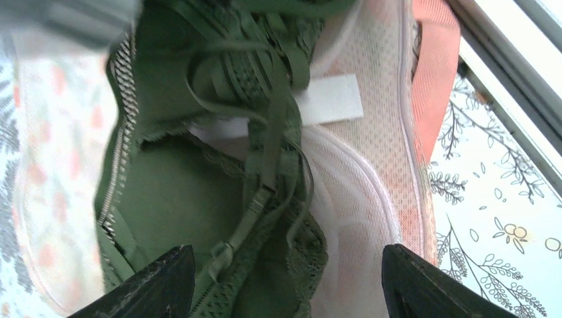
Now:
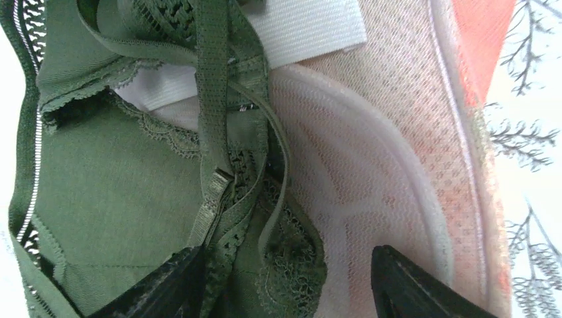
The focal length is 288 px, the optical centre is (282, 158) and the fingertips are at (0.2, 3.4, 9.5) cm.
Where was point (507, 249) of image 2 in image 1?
[437, 250]
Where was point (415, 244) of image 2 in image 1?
[382, 243]
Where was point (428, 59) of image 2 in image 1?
[397, 131]
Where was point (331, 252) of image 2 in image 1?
[327, 249]
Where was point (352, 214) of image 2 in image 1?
[345, 223]
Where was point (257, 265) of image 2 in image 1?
[286, 249]
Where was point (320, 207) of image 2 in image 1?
[323, 217]
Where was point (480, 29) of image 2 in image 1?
[428, 118]
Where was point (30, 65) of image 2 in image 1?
[119, 104]
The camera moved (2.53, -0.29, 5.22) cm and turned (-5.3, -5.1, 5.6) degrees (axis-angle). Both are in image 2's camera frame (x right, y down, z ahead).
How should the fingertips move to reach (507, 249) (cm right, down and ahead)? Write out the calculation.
In image 1: (437, 250)
Lens distortion: small
With the camera's turn undone = (437, 250) rotated by (5.3, 5.1, -5.6) degrees = (475, 208)
Parallax in y = 208 - 249 = -41 px
Pixels from centre = 208 - 158 = 50 px
Depth = (focal length · move down - pixels from centre · move ahead) / parallax = (288 · (-0.29) - 50 · 5.22) / (-41) = (-83.52 - 261) / (-41) = -344.52 / (-41) = 8.4 cm
Right of the camera ≈ 6.7 cm
Down from the camera ≈ 2.7 cm
Offset = (right, down, depth) - fingertips = (6.7, 2.7, 8.4) - (0.2, 3.4, 9.5) = (6.5, -0.7, -1.1) cm
Would the fingertips close on that exact spot? no
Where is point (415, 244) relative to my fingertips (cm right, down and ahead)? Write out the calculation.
In image 1: (382, 243)
Lens distortion: small
With the camera's turn undone = (382, 243) rotated by (5.3, 5.1, -5.6) degrees = (416, 206)
Parallax in y = 206 - 244 = -38 px
Pixels from centre = 206 - 158 = 48 px
Depth = (focal length · move down - pixels from centre · move ahead) / parallax = (288 · (-0.29) - 48 · 5.22) / (-38) = (-83.52 - 250.56) / (-38) = -334.08 / (-38) = 8.8 cm
Right of the camera = (x - centre x) · depth / focal length = (415 - 282) · 8.8 / 288 = 4.1 cm
Down from the camera = (y - centre y) · depth / focal length = (244 - 158) · 8.8 / 288 = 2.6 cm
Offset = (right, down, depth) - fingertips = (4.1, 2.6, 8.8) - (0.2, 3.4, 9.5) = (3.9, -0.8, -0.7) cm
Would the fingertips close on that exact spot? maybe
